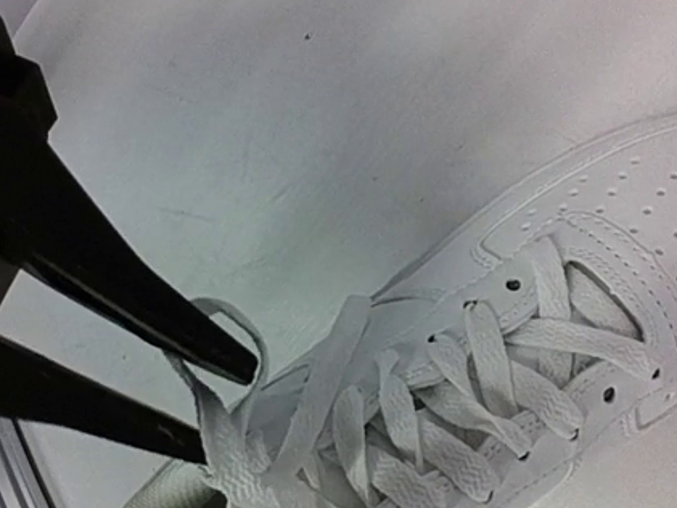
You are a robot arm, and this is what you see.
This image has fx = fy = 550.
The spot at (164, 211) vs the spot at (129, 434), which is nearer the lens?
the spot at (129, 434)
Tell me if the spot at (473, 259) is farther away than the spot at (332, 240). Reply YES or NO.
NO
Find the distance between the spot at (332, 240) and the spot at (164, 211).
0.112 m
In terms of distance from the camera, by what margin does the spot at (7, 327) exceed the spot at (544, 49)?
0.153 m
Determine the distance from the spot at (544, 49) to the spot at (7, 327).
0.405 m
